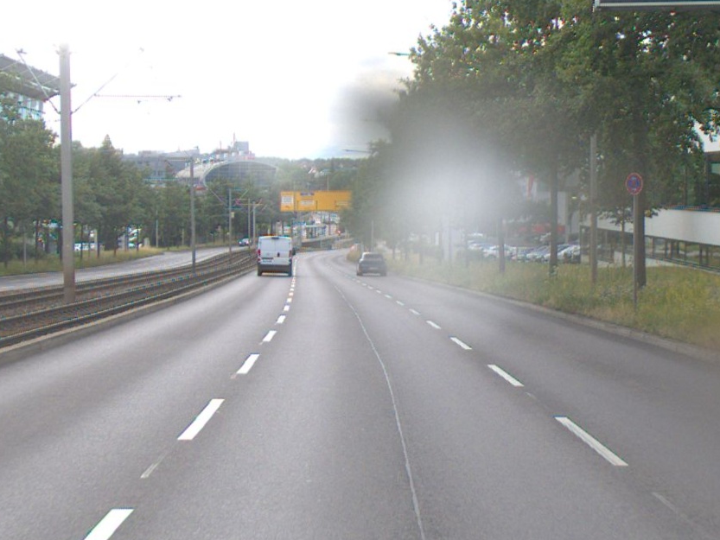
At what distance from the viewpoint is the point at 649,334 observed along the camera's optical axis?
79.1ft

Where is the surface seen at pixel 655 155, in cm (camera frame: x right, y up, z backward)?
(735, 270, -3450)

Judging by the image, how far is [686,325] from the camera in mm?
23222

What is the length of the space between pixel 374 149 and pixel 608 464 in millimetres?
69629

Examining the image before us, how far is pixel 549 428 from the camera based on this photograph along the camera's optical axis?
40.0 ft

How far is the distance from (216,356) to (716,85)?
1288 cm

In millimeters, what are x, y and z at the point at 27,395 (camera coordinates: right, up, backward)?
(-3318, -1190, -14035)

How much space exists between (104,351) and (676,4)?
9520 millimetres

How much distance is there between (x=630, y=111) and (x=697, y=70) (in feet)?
15.5

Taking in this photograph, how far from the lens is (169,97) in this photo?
42297mm

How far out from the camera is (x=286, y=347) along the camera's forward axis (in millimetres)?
21489

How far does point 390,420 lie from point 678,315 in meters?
12.9

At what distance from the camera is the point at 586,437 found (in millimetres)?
11316

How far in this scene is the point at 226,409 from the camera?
13.3 metres

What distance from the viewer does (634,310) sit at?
25799mm

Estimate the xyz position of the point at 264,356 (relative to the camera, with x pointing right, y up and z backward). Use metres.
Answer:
(-1.34, -1.16, -19.61)

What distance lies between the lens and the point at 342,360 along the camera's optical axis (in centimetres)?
1921

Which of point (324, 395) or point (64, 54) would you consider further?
point (64, 54)

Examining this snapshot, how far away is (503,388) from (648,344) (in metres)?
8.55
